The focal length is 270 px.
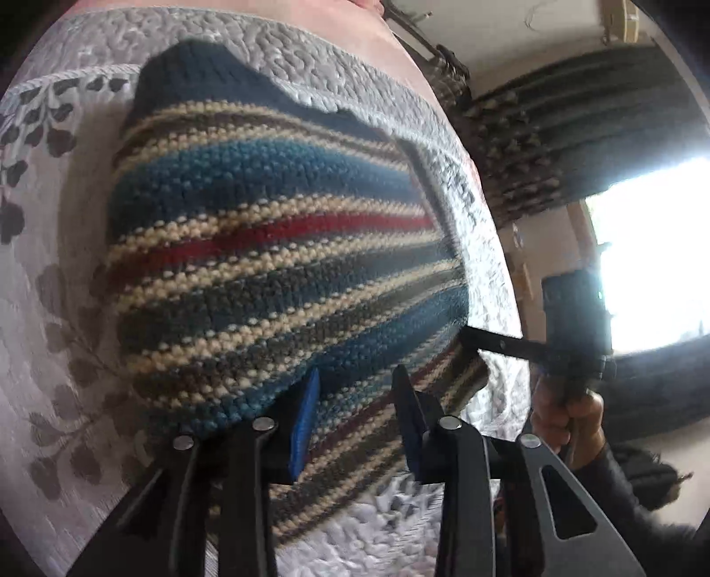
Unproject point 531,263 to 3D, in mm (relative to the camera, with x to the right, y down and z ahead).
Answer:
(1448, -309, 1870)

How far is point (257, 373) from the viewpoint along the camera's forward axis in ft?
0.309

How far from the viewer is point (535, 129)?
4.684 feet

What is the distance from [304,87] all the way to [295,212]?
20.2 cm

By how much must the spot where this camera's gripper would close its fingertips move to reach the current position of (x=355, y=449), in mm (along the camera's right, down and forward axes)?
(1, 43, -3)

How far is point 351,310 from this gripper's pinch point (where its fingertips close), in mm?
30

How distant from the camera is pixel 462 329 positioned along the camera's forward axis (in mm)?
231

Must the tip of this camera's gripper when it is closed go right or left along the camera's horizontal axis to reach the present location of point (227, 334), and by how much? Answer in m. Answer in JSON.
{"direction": "left", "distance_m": 0.045}

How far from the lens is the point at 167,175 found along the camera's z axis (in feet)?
0.246

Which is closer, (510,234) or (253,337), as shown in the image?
(253,337)

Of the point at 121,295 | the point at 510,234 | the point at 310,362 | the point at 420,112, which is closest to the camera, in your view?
the point at 121,295

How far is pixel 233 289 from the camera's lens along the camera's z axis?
0.092 metres

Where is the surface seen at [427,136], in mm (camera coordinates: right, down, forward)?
(118, -262, 366)

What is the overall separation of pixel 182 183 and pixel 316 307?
3.03 inches

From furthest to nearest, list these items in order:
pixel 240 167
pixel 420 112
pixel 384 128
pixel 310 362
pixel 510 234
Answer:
1. pixel 510 234
2. pixel 420 112
3. pixel 384 128
4. pixel 310 362
5. pixel 240 167

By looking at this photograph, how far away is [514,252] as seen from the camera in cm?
194.1

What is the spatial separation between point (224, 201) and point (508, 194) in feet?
7.448

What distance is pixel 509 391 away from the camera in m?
0.388

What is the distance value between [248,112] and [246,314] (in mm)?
96

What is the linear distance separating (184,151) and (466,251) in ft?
1.186

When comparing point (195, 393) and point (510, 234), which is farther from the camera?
point (510, 234)

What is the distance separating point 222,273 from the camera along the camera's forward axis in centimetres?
9.0

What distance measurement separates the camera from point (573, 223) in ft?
4.941

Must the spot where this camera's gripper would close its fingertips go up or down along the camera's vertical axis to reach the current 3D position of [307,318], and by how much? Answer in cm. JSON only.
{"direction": "up", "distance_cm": 2.7}

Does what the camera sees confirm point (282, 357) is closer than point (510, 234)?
Yes

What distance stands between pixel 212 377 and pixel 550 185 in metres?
2.276

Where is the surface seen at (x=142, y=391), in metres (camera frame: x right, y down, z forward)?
(-0.077, 0.033, 0.072)
